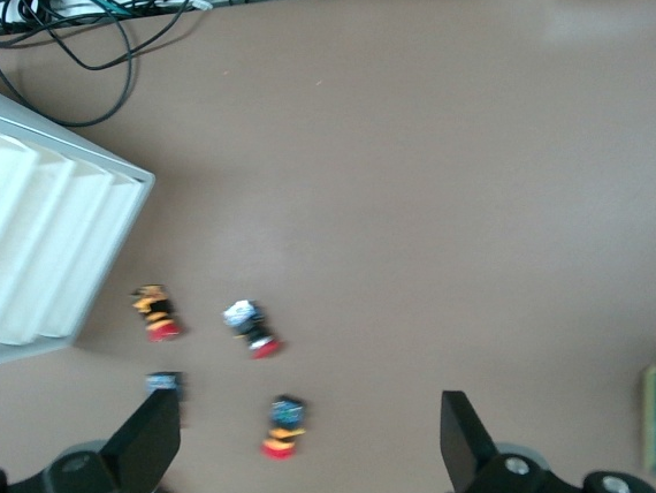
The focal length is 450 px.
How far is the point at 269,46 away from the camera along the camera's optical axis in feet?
2.097

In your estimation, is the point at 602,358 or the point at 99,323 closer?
the point at 602,358

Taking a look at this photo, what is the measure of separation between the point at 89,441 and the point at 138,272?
26.0cm

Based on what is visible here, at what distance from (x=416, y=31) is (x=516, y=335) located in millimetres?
427

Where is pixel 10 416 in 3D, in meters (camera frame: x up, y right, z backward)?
(-0.258, -0.481, -0.680)

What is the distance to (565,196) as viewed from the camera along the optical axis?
0.563m

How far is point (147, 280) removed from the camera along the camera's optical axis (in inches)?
25.73

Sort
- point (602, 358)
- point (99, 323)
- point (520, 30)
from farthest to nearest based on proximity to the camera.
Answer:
point (99, 323) → point (520, 30) → point (602, 358)

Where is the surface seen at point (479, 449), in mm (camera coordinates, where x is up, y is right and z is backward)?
(-52, 39, -113)

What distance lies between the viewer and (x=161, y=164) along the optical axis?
0.658 m

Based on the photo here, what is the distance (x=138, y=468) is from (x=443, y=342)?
0.504 m

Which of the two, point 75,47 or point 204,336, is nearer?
point 204,336

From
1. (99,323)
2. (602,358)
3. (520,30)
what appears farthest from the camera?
(99,323)

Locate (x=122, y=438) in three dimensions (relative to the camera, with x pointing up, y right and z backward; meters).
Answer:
(-0.052, -0.055, -0.120)

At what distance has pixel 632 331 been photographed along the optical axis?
542mm

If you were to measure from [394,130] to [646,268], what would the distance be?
1.192ft

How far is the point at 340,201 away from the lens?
2.006ft

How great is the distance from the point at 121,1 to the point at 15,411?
64.1 cm

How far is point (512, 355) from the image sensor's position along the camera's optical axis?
22.21 inches

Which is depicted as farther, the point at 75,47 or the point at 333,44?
the point at 75,47

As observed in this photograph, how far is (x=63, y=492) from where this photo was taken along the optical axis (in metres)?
0.098

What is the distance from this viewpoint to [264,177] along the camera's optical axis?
63.1cm

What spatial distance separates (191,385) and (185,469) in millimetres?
119
